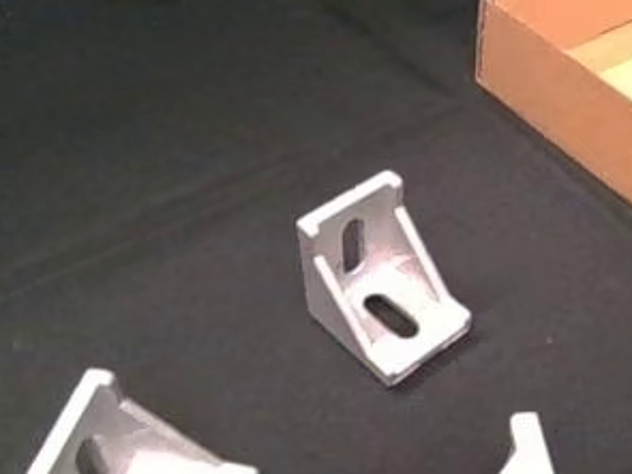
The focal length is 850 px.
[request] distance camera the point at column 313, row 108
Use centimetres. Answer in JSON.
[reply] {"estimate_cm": 35}
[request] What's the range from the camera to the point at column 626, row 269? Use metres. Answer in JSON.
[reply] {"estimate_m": 0.28}
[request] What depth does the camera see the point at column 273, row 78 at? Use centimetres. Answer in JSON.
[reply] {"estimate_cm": 36}
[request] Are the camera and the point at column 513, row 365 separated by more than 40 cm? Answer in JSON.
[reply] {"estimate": false}
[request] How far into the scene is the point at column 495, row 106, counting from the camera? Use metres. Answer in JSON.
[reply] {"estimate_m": 0.34}
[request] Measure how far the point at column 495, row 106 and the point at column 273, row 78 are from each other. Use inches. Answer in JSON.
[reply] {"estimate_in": 4}
